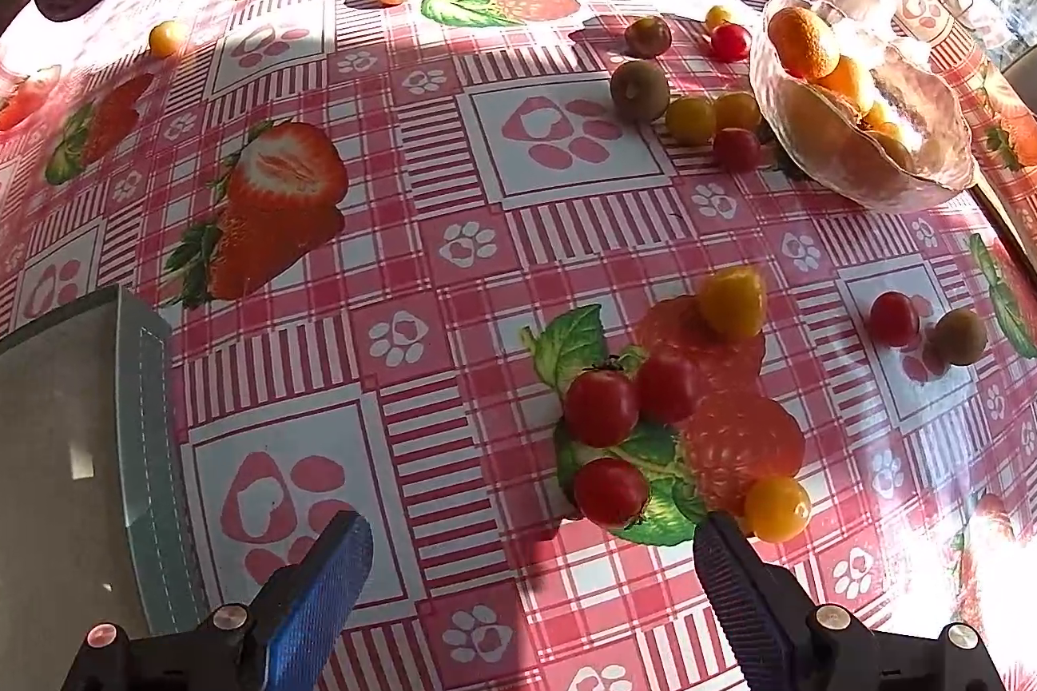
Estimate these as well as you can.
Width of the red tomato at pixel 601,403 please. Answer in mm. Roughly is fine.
21 mm

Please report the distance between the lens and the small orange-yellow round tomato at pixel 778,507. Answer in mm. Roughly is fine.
132 mm

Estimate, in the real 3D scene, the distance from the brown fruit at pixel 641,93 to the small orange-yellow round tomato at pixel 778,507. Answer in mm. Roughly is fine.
162 mm

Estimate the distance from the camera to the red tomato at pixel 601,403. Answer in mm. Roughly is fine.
136 mm

